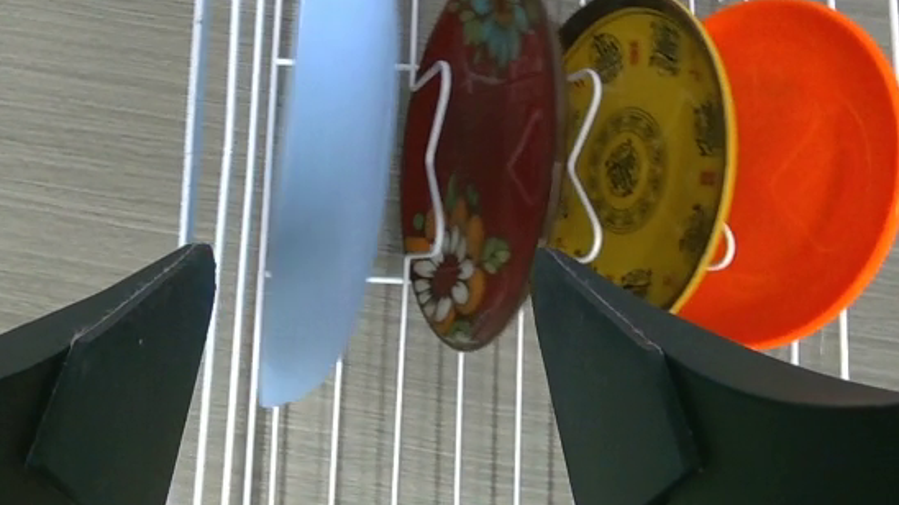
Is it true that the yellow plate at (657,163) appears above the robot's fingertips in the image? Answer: yes
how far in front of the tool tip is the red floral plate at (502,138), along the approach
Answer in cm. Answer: roughly 7.8cm
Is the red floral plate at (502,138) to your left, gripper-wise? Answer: no
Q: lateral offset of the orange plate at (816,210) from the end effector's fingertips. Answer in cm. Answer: right: 16.3cm
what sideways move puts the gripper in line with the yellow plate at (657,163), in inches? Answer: right: 4.3in
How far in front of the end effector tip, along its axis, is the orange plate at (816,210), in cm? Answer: roughly 5.9cm
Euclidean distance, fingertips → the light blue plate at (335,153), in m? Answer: roughly 0.025m
